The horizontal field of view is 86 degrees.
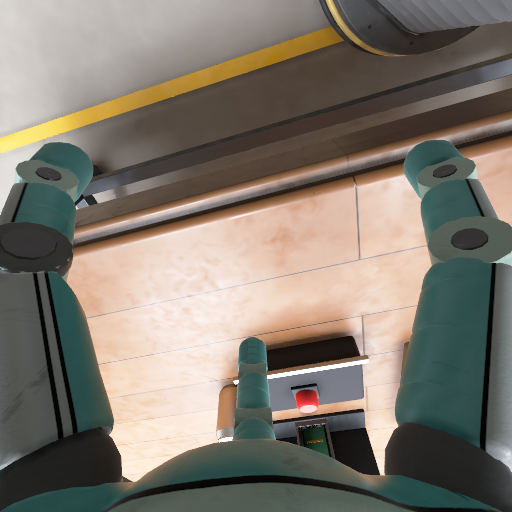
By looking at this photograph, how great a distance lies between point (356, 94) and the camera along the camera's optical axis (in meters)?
1.040

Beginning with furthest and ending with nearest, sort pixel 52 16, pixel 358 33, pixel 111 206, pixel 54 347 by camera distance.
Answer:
pixel 52 16, pixel 358 33, pixel 111 206, pixel 54 347

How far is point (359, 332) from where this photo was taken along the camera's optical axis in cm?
55.1

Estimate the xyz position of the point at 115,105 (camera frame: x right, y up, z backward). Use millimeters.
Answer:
(-532, 570, -1036)

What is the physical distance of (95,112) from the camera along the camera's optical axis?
3.442 ft

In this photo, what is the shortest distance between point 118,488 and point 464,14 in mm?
801

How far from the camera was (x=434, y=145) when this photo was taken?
3.98 inches

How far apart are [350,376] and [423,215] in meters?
0.532

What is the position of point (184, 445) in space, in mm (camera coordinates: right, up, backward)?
(-233, -617, -891)

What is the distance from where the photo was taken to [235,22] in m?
0.906

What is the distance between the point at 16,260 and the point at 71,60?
4.187ft

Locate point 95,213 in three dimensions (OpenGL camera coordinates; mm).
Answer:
(-269, 71, -459)

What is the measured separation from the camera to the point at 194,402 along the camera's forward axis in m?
0.715

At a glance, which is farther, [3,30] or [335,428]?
[3,30]

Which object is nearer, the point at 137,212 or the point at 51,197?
the point at 51,197

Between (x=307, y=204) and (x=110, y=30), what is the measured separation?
102.9 cm

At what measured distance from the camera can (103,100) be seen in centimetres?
103.4

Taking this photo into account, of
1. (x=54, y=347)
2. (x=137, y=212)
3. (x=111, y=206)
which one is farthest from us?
(x=111, y=206)

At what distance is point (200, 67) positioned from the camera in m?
0.978

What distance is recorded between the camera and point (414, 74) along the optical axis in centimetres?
100.5

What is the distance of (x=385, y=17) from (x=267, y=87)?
426 mm

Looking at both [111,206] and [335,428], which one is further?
[335,428]

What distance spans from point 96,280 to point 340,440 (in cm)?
78.7
